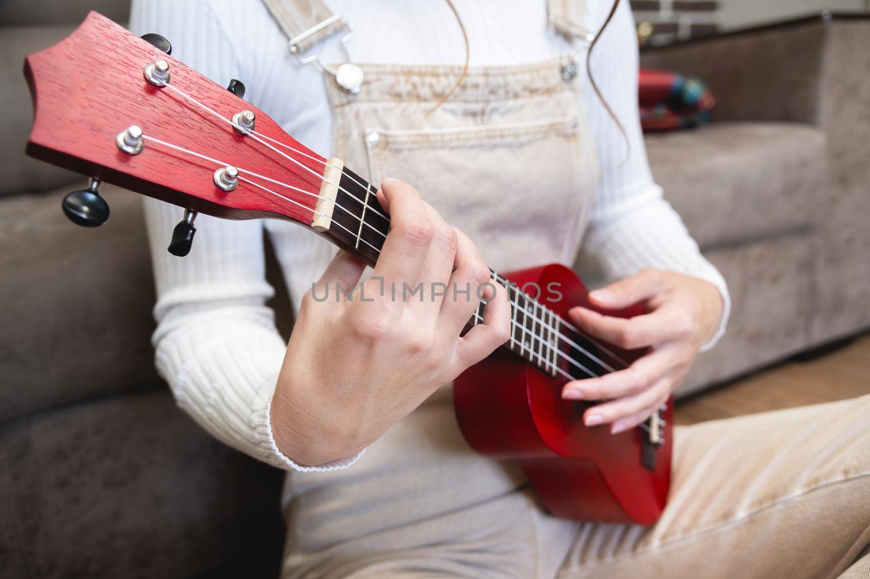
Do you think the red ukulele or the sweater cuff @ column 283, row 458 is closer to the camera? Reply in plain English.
Checking the red ukulele against the sweater cuff @ column 283, row 458, the one with less depth is the red ukulele.
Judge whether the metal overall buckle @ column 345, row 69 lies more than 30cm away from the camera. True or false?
true
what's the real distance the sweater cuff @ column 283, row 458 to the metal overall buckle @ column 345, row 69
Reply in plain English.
A string stretched from the sweater cuff @ column 283, row 458 to the metal overall buckle @ column 345, row 69 would measure 27.5cm.
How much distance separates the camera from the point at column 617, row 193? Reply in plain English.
The photo places the point at column 617, row 193 at a depth of 78.6cm.
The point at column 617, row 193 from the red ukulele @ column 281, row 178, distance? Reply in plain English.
A straight line from the point at column 617, row 193 to the red ukulele @ column 281, row 178 would be 44.0cm long.
